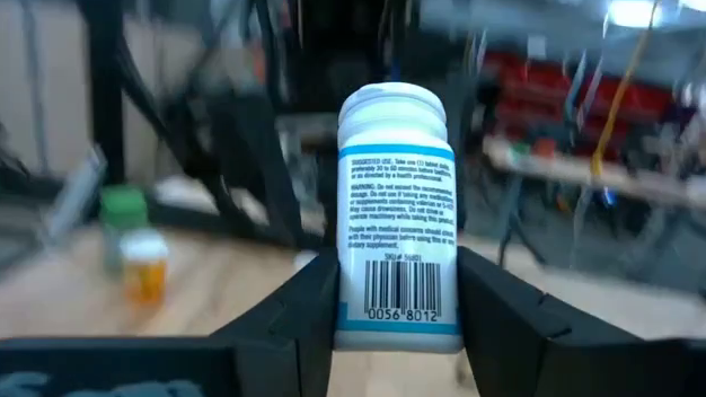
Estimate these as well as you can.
Need the farther of the surface at (607, 35) and the surface at (515, 196) from the camera. Answer in JSON.
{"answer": "surface at (607, 35)"}
Need the farther of the surface at (231, 95) and the surface at (438, 193) from the camera. Answer in JSON.
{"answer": "surface at (231, 95)"}
Need the farther of the surface at (7, 149) and the surface at (411, 255) from the camera. Answer in JSON.
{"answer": "surface at (7, 149)"}
Give me the depth of the surface at (543, 50). In mm, please. Answer in JSON.
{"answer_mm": 3420}
